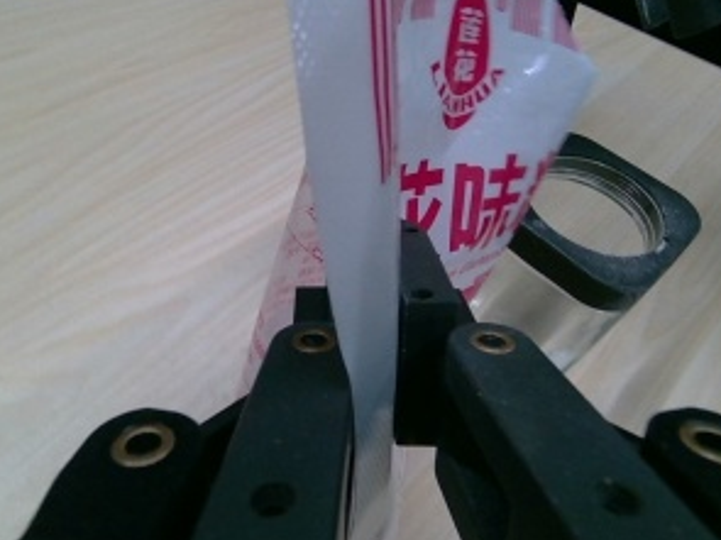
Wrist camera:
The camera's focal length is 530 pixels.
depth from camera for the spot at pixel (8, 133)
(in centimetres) About 30 cm
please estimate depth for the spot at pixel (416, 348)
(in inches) About 3 in
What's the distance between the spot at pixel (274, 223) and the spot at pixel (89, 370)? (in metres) About 0.12 m
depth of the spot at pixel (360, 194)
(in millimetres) About 63 mm
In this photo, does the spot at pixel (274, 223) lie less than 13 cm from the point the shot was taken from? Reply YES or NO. NO
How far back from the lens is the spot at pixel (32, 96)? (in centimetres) About 33 cm
